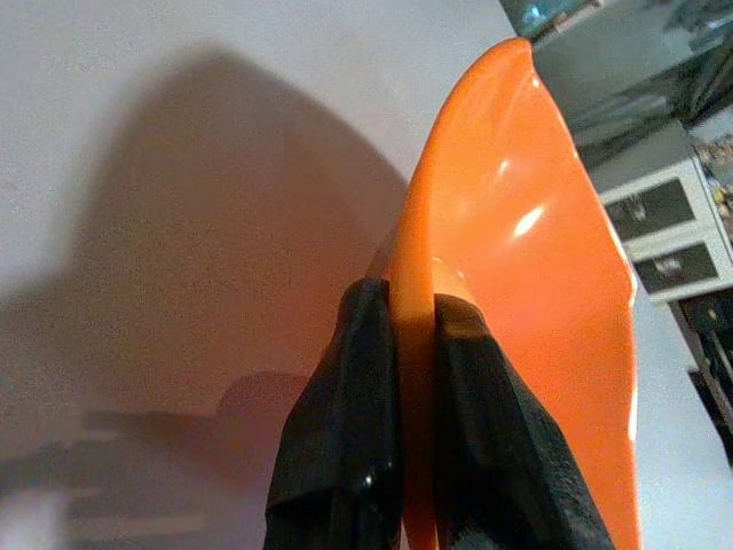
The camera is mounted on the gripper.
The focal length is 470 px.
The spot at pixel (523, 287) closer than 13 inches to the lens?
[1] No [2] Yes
2
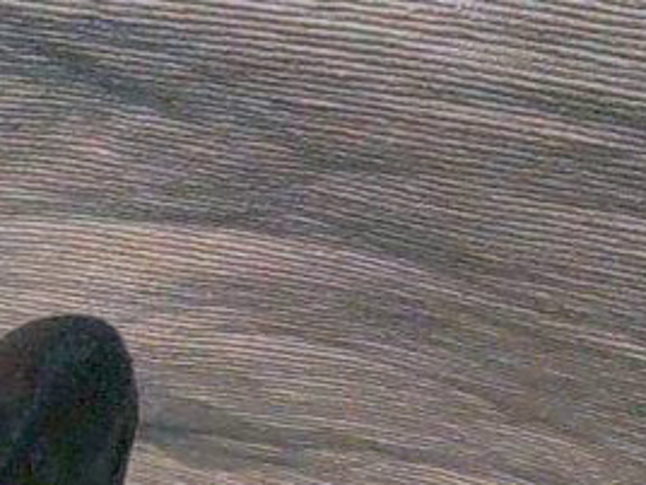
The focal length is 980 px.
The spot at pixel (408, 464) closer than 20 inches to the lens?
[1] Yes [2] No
1
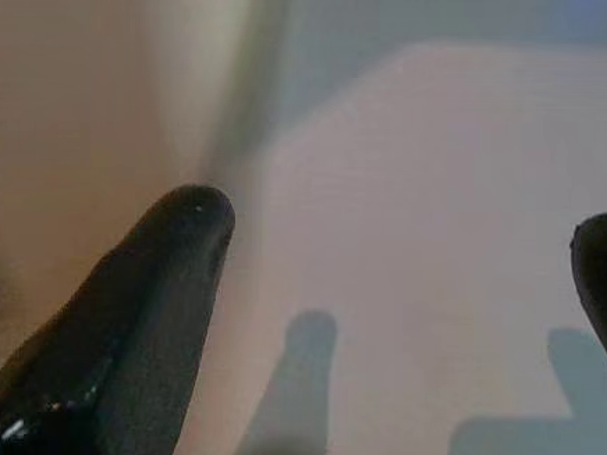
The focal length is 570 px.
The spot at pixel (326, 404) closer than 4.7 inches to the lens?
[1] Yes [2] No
2
